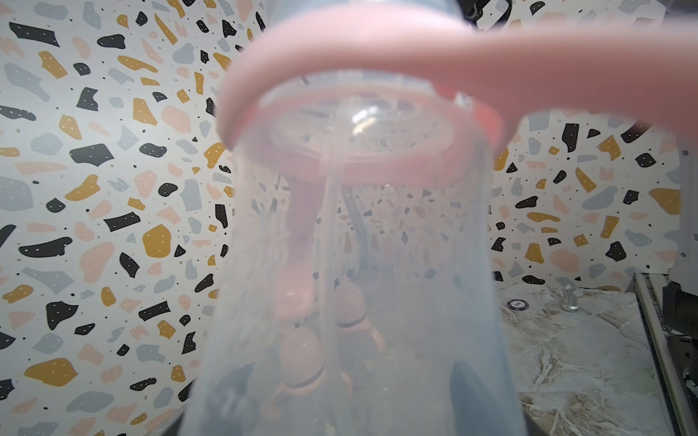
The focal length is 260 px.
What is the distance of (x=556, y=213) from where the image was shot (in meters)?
0.653

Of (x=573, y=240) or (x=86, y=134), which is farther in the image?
(x=573, y=240)

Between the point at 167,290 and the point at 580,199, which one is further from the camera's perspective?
the point at 580,199

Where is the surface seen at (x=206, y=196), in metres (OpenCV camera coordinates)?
(-0.345, -0.048, 0.618)

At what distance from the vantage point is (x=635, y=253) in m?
0.591

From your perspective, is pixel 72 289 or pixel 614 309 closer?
pixel 72 289

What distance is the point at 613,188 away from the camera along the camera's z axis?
1.923 feet

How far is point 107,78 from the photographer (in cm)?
49.8

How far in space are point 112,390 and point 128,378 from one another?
26mm

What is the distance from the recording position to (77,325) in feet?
1.438

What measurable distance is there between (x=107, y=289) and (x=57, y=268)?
7.7 cm

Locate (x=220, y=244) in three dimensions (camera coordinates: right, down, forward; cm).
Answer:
(-32.2, 6.3, 63.8)

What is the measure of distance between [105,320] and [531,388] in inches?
29.51

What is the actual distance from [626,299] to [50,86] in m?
1.143

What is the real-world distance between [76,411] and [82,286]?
0.202m

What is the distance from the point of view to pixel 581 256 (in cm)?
64.4

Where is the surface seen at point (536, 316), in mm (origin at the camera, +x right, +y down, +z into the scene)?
(392, 195, 548)

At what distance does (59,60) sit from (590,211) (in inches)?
43.66

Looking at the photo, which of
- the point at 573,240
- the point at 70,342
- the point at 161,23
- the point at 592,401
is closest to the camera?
the point at 592,401

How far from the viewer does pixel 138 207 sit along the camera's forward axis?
517 mm

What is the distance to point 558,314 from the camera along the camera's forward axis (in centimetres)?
54.0

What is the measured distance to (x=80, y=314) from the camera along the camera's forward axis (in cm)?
44.3

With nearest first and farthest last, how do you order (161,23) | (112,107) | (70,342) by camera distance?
(70,342) < (112,107) < (161,23)
